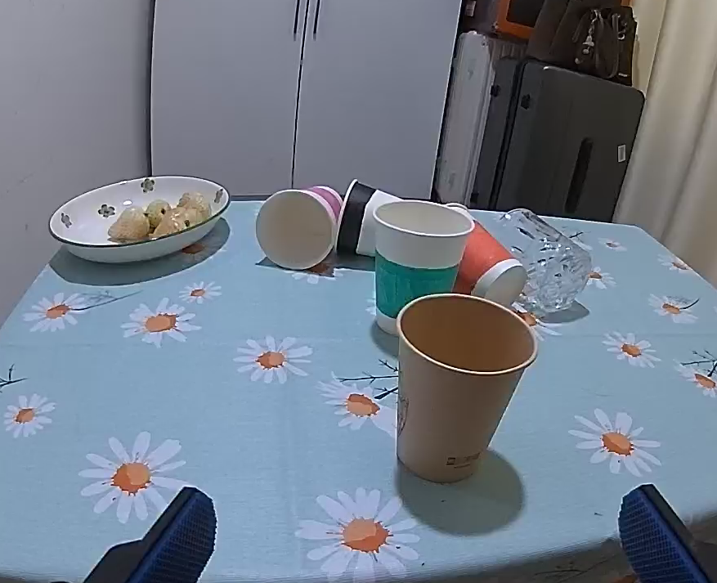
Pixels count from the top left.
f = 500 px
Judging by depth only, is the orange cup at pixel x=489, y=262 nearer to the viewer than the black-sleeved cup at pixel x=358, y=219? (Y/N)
Y
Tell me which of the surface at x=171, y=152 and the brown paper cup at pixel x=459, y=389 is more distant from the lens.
Ranking the surface at x=171, y=152 and the brown paper cup at pixel x=459, y=389 by depth, the farther comes out as the surface at x=171, y=152.
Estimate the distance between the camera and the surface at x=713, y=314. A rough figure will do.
The surface at x=713, y=314 sits 49 centimeters from the camera.
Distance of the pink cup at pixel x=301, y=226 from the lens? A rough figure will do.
The pink cup at pixel x=301, y=226 sits 47 centimeters from the camera.
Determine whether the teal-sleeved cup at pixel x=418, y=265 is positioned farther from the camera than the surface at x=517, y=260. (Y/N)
N
